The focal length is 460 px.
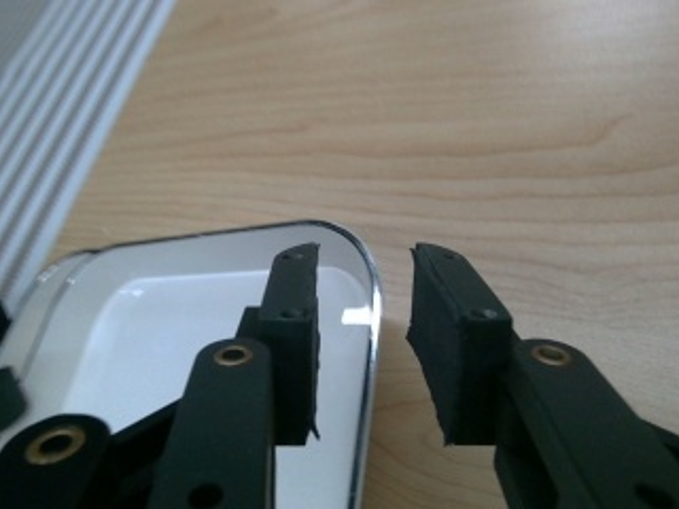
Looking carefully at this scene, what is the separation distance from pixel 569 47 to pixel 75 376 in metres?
0.248

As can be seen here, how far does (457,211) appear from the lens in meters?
0.183

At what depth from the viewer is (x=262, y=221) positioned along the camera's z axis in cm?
21.1

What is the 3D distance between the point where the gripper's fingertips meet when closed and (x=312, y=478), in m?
0.058

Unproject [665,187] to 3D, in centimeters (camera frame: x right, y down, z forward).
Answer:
(11.3, -2.3, 16.2)

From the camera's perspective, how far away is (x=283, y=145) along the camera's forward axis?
0.229 m

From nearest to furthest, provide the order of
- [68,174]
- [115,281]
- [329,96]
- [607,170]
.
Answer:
1. [607,170]
2. [115,281]
3. [329,96]
4. [68,174]

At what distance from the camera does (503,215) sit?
0.176 m

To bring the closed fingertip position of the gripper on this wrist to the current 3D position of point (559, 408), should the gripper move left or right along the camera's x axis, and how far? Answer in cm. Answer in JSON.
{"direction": "right", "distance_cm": 2.3}

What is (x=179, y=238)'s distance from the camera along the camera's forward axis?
18.4cm

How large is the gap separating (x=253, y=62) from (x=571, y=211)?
0.629ft

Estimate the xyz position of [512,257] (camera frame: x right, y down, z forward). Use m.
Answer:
(0.062, 0.001, 0.167)

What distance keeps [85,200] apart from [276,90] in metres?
0.126

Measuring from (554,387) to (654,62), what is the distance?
0.586ft

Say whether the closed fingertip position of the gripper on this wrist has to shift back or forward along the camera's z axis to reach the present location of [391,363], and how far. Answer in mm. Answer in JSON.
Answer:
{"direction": "forward", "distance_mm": 51}

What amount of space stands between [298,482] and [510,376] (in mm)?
77

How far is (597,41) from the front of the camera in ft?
0.648

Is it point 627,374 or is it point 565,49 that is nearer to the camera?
point 627,374

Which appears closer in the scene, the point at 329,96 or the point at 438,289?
the point at 438,289

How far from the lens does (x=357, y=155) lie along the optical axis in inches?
8.29

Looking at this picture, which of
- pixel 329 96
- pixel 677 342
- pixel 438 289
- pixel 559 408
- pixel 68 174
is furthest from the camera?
pixel 68 174

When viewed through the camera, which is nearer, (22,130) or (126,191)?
(126,191)

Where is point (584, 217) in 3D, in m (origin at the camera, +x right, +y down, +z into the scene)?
(0.087, -0.013, 0.166)

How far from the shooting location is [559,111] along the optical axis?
0.188m

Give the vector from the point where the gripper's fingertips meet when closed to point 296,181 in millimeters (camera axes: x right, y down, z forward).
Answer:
(-26, -41, 103)

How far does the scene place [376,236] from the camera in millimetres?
189

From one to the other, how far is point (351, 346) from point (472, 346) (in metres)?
0.087
